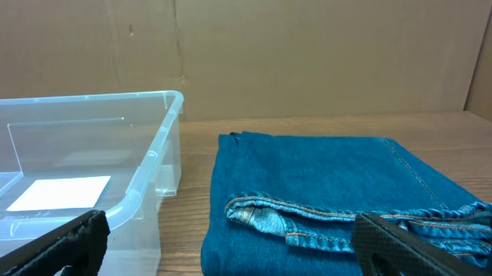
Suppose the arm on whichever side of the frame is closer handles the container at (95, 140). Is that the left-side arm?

yes

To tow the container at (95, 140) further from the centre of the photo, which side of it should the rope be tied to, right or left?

left

